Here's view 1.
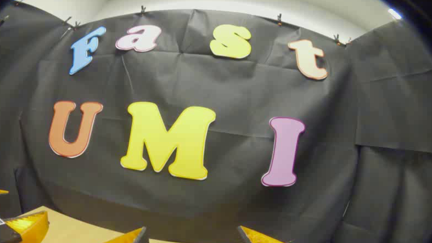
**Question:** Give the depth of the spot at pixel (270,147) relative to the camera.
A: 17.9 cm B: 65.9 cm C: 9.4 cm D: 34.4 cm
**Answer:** B

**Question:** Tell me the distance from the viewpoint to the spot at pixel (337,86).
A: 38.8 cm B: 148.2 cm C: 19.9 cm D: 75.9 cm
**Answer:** D

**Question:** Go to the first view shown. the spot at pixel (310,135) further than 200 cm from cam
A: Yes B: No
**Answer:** B

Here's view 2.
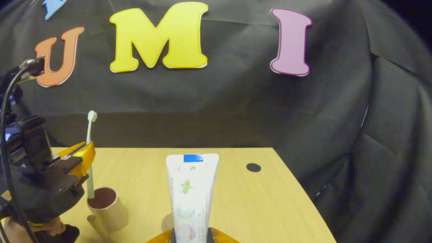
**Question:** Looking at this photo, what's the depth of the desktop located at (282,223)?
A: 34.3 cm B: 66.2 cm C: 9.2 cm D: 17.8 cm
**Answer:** A

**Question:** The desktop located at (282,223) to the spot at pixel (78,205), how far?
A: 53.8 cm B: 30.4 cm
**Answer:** A

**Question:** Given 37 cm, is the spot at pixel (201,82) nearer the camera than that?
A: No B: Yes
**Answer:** A

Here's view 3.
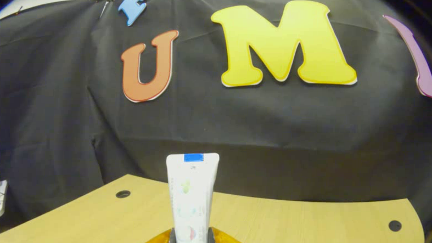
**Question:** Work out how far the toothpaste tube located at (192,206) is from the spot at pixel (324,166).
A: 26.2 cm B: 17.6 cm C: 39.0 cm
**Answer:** C

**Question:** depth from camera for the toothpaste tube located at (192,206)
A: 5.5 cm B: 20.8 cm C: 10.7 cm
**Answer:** C

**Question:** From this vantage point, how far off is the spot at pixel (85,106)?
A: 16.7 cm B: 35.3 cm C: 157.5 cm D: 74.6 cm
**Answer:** D

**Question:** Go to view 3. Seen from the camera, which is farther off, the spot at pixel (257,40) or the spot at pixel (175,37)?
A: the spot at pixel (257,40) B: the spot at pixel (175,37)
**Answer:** B

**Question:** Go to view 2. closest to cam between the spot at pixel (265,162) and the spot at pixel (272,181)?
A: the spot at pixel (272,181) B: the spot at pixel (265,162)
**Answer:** A

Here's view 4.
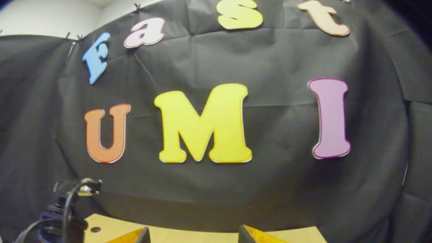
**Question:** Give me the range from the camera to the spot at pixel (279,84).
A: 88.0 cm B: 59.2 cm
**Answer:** B

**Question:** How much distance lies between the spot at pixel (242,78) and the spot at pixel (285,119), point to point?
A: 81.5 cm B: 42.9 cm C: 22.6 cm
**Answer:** C

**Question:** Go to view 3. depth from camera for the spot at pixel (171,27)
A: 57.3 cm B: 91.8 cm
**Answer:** A

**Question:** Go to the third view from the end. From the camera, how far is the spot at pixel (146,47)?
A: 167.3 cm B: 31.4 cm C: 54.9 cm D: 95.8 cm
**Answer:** C

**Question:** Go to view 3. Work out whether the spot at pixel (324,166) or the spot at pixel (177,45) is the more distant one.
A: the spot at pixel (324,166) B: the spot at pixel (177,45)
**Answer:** B

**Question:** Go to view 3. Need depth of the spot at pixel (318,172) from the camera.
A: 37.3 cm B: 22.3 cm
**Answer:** A

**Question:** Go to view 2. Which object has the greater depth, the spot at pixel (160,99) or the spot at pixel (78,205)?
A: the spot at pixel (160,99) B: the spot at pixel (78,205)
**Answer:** A

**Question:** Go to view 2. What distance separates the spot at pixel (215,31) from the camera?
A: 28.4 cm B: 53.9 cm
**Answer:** B

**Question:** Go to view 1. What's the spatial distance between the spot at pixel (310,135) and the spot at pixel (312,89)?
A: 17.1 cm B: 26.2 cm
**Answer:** B

